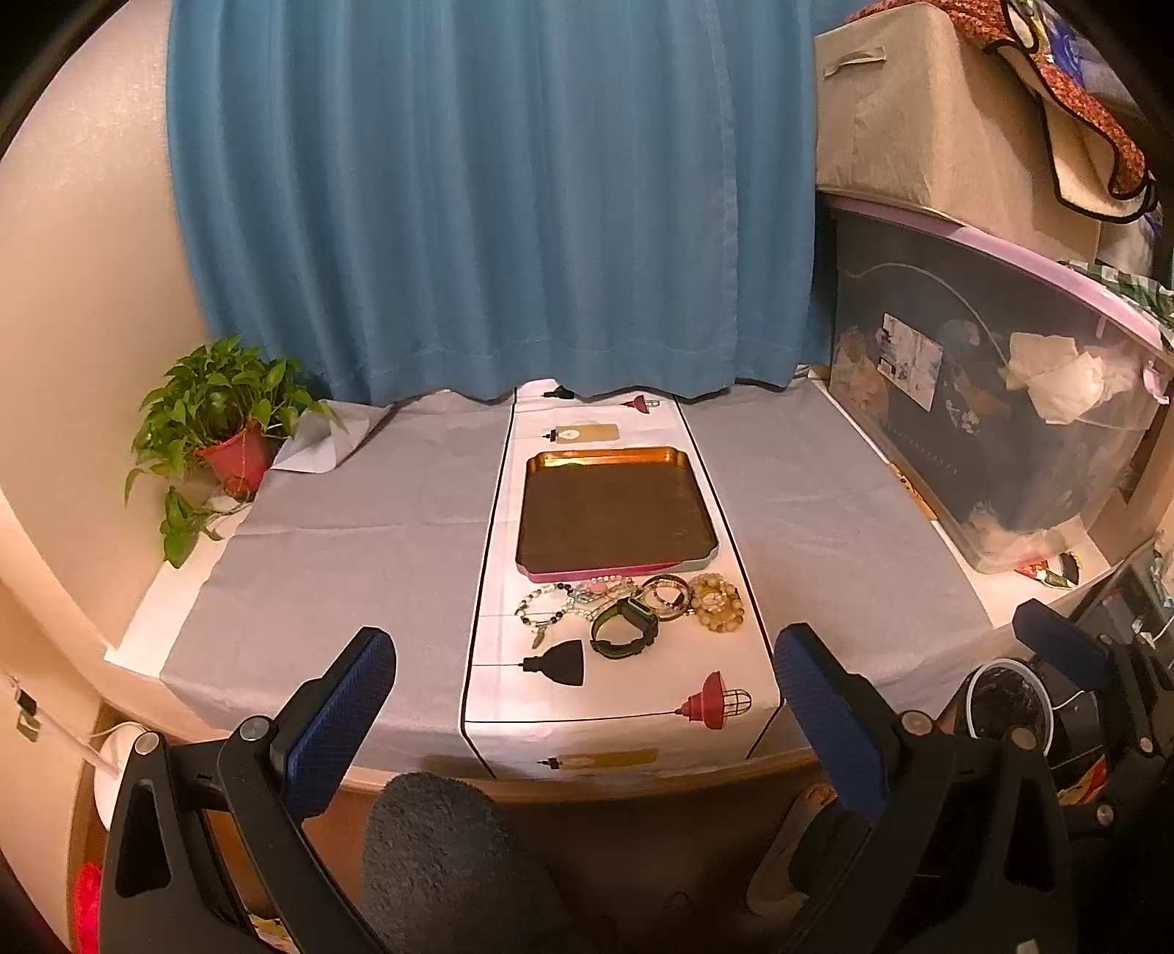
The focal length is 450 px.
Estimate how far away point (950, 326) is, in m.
0.440
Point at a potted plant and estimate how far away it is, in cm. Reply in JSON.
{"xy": [221, 409], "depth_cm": 59.8}
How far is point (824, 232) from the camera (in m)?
0.690
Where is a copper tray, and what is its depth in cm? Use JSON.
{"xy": [625, 511], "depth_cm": 63.4}
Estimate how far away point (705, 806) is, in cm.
75.0
